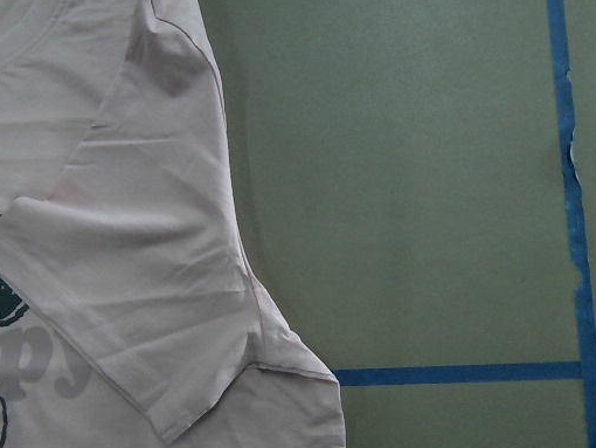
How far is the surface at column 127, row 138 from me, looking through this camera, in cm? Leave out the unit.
34.5
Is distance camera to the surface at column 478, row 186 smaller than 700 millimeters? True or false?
True
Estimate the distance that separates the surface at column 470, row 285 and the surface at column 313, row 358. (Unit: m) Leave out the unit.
0.102
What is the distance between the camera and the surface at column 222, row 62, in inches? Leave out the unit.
13.7
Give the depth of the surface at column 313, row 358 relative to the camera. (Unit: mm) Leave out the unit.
315
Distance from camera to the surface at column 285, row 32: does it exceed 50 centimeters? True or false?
False
